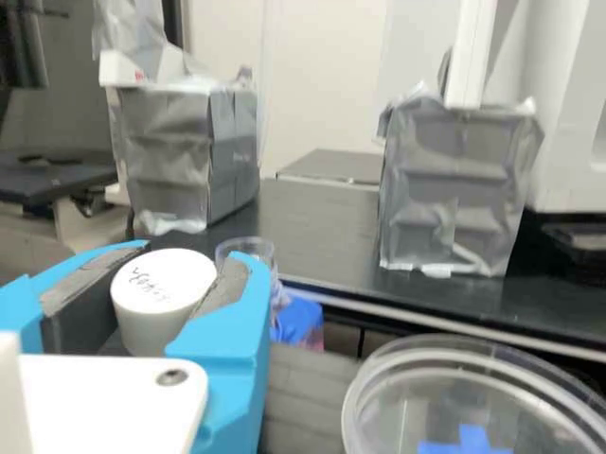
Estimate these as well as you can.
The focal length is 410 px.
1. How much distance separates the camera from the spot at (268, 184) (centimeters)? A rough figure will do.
50 cm.
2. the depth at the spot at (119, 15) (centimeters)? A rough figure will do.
31 cm.
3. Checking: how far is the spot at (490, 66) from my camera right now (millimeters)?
336 mm.
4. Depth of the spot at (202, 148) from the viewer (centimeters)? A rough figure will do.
33 cm.
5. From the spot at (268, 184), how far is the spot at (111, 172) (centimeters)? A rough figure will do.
17 cm.
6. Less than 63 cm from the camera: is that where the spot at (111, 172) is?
Yes.
